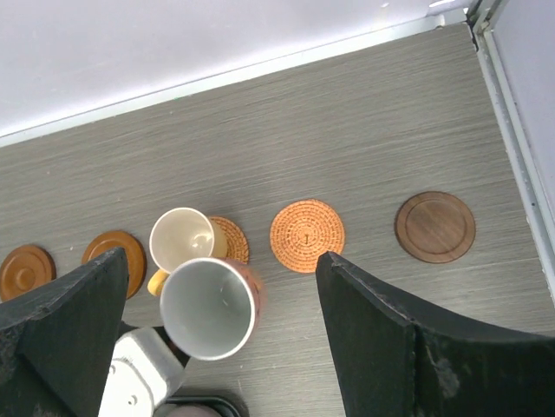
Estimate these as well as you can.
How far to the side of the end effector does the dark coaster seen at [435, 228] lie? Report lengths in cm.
Roughly 26.2cm right for the dark coaster seen at [435, 228].
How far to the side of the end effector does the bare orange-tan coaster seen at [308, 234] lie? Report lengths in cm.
Roughly 11.1cm right for the bare orange-tan coaster seen at [308, 234].
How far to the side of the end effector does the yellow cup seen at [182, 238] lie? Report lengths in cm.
Roughly 5.7cm left for the yellow cup seen at [182, 238].
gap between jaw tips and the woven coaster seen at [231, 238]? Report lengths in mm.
Distance is 384mm.
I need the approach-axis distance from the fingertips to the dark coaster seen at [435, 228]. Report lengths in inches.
Roughly 7.9in ahead of the tips.
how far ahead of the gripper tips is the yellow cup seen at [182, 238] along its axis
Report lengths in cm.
21.1cm or so.
